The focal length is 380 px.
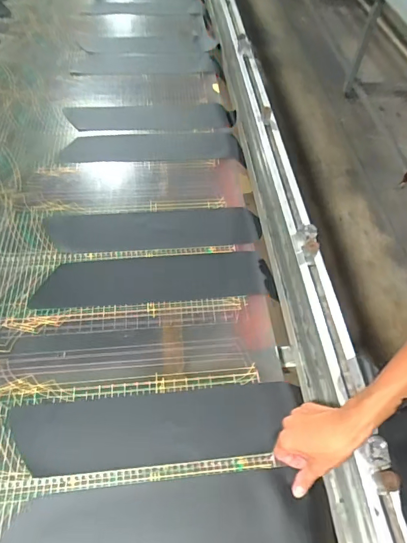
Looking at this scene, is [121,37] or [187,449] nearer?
[187,449]

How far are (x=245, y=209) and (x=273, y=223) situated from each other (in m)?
0.072

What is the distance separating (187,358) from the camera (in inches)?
25.53

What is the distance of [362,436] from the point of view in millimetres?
477

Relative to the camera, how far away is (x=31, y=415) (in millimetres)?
586

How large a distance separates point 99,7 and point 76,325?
4.139 feet

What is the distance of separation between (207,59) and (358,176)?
1159 millimetres

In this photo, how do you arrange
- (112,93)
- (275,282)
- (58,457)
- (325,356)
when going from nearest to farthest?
(58,457) < (325,356) < (275,282) < (112,93)

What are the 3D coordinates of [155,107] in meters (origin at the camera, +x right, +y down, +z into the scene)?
(-0.130, -0.447, 1.044)

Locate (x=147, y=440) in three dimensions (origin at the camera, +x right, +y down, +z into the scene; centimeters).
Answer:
(-8.3, 25.2, 56.9)

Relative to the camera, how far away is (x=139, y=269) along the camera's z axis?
749 mm

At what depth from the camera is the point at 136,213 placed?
0.823m

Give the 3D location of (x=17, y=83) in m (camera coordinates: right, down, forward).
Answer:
(-0.517, -0.523, 1.062)

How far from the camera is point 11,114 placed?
1.003 metres

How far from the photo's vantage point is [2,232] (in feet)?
2.578

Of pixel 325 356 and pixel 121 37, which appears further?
pixel 121 37

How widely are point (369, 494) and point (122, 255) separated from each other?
56.8 centimetres

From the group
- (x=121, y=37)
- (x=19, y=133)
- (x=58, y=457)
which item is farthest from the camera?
(x=121, y=37)

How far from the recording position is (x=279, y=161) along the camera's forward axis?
91.4cm

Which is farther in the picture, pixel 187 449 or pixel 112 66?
pixel 112 66

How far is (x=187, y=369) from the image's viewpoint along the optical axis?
2.095 feet

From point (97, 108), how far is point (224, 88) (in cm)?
37.9

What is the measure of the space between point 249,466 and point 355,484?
148 millimetres
